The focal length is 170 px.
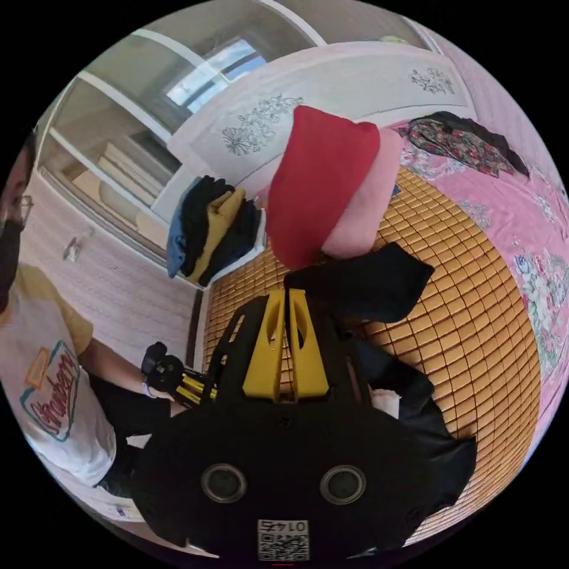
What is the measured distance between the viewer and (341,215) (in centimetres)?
26.9

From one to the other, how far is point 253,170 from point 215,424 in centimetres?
81.5

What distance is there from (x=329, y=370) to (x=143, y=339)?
1435 mm

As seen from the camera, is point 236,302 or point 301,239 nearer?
point 301,239

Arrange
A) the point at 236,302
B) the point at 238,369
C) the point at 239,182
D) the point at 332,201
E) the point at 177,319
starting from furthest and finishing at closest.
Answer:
the point at 177,319
the point at 239,182
the point at 236,302
the point at 332,201
the point at 238,369

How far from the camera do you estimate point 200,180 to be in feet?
1.154

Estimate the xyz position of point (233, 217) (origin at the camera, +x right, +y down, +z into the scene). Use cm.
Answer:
(-13.3, -18.1, 38.8)

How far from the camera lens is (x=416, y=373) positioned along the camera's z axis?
178 mm

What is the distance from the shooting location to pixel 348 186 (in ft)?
0.803

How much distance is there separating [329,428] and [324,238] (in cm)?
28.8

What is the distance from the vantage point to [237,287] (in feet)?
1.548

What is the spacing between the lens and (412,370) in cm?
18.3

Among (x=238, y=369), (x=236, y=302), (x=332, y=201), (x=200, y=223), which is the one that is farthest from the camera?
(x=236, y=302)

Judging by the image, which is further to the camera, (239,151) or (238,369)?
(239,151)

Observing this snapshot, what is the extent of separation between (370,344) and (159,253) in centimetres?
168.1

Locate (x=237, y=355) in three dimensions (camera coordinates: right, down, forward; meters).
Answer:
(-0.022, 0.030, 0.069)

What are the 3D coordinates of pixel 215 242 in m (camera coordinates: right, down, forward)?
(-0.177, -0.118, 0.388)

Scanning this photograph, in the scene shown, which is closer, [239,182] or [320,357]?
[320,357]

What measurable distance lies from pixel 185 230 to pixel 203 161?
52.2cm

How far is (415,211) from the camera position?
282 mm

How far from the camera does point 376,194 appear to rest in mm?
246

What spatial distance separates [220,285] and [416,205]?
606mm

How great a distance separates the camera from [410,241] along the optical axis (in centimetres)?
26.5
